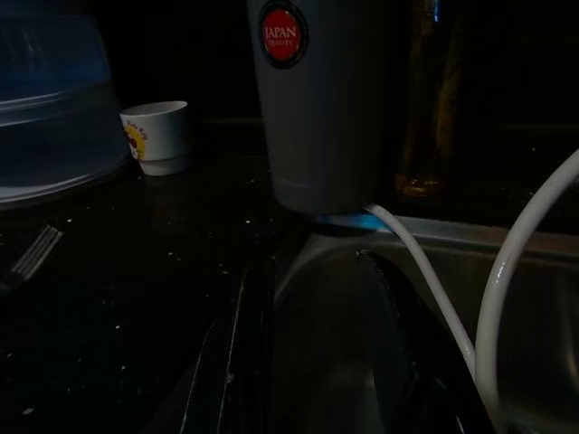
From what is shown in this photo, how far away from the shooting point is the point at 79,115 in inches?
17.63

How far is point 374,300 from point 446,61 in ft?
0.892

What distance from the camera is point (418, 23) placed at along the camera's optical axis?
0.285m

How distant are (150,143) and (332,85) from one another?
0.268m

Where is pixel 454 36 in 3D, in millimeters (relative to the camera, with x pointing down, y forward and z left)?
(-137, 288, -131)

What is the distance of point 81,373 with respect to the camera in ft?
0.655

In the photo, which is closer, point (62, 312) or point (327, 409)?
point (62, 312)

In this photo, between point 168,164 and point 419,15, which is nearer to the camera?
point 419,15

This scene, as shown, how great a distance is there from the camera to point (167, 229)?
344mm

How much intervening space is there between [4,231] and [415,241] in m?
0.400

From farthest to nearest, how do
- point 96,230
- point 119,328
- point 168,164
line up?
point 168,164 > point 96,230 > point 119,328

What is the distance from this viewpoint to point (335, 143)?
0.307 meters

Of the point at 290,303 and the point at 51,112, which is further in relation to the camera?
the point at 51,112

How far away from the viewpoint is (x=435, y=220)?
335mm

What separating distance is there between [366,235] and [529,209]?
176mm

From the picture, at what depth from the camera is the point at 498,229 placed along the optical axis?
1.024 feet

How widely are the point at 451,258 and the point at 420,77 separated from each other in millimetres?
161

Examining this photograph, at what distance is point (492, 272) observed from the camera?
18.5 centimetres

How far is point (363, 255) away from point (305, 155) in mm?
220

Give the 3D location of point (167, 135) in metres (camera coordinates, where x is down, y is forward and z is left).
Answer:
(-0.092, 0.451, 0.151)

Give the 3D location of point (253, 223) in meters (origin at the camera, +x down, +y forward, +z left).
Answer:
(0.013, 0.338, 0.033)

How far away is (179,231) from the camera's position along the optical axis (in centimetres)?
33.6

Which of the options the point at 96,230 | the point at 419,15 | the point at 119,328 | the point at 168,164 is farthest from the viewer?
the point at 168,164
